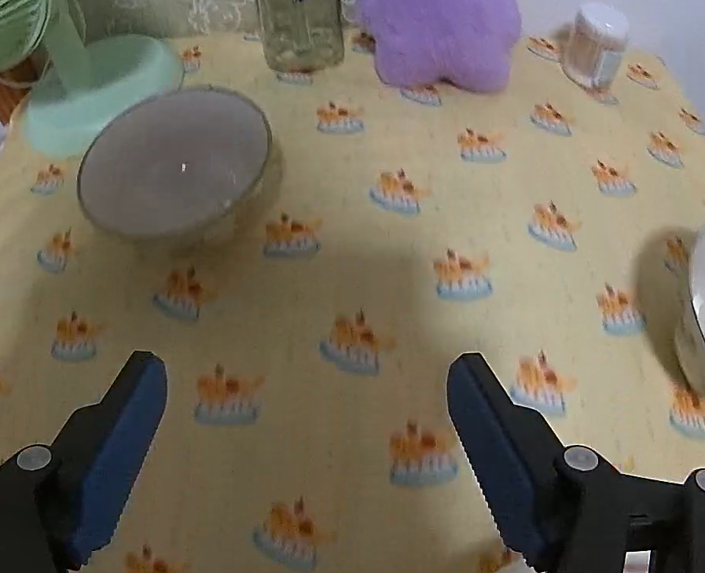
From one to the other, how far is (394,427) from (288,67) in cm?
32.0

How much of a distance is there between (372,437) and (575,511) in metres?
0.20

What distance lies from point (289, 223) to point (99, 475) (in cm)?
27.0

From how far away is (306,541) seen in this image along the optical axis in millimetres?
234

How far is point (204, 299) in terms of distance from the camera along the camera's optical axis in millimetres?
303

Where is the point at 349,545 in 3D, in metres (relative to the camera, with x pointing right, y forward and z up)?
(0.001, 0.233, -0.139)

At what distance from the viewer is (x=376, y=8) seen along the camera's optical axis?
13.78 inches

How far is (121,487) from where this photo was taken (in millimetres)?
79

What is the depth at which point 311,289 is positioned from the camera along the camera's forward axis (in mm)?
307

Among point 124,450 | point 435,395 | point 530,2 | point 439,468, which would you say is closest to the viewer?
point 124,450

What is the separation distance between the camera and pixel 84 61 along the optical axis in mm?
364

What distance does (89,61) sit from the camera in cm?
36.9

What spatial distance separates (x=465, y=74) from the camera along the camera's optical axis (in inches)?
14.71

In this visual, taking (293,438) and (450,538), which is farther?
(293,438)

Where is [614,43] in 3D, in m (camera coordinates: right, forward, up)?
(0.246, 0.355, 0.211)

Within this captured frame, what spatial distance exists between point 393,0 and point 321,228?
197 millimetres

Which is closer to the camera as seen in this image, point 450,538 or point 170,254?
point 450,538

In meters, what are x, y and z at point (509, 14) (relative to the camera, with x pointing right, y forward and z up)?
(0.134, 0.335, 0.216)

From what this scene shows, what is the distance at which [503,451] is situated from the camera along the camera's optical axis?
85mm

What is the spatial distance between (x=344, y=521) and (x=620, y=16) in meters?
0.47

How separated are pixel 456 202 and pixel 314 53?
0.615ft

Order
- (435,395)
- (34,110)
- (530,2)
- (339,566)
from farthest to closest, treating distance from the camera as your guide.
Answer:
(530,2) > (34,110) > (435,395) > (339,566)

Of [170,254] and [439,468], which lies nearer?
[439,468]
